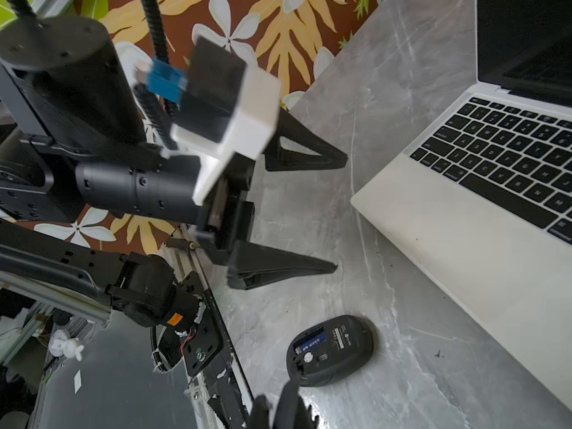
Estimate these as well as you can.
- What's the biggest dimension of the black mouse seen at x=329, y=350?
- 3.9 in
